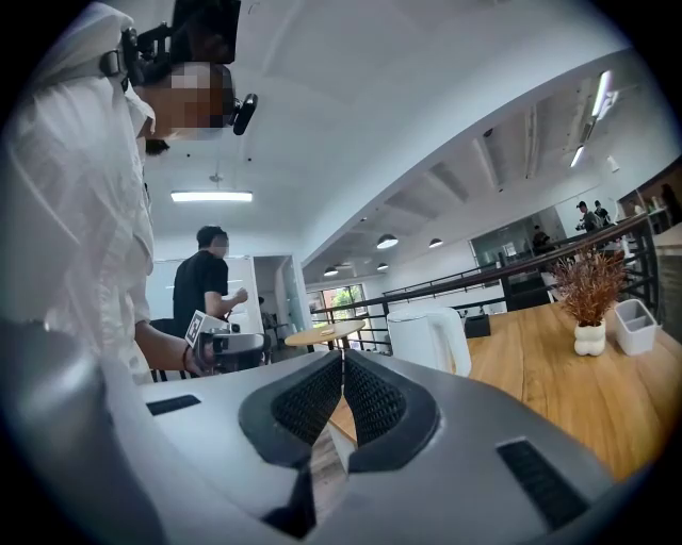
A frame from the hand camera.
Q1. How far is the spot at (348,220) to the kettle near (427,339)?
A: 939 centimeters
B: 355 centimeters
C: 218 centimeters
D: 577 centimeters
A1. C

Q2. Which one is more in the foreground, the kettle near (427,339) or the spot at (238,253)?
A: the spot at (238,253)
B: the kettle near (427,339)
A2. B

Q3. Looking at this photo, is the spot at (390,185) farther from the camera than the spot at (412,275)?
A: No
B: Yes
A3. A

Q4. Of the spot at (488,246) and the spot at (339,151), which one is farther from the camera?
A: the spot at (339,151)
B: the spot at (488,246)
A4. B

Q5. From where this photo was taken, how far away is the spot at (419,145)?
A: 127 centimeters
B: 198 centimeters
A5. A

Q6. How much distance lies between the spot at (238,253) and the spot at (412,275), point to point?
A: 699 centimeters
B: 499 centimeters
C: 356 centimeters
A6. A

